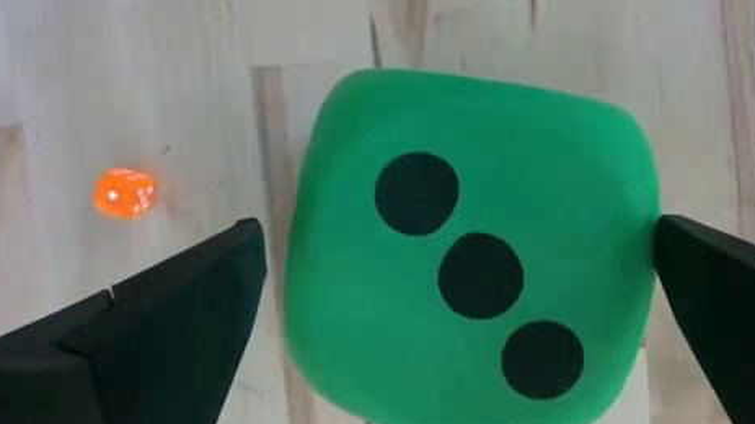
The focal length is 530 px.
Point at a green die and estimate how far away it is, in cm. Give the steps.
Position in the image: (468, 265)
Endpoints: (290, 235), (651, 289)
Size in the image = √((651 - 290)² + (289 - 235)²) = 365 px
True size ≈ 7.6 cm
Distance = focal length × true size / size in the image = 530 × 7.6 / 365 = 11.0 cm
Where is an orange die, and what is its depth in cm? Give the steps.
Position in the image: (124, 191)
Endpoints: (125, 168), (125, 217)
Size in the image = 217 - 168 = 49 px
True size ≈ 1.7 cm
Distance = focal length × true size / size in the image = 530 × 1.7 / 49 = 18.4 cm
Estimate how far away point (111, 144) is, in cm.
19.0
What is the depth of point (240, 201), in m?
0.190
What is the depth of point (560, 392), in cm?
11.0
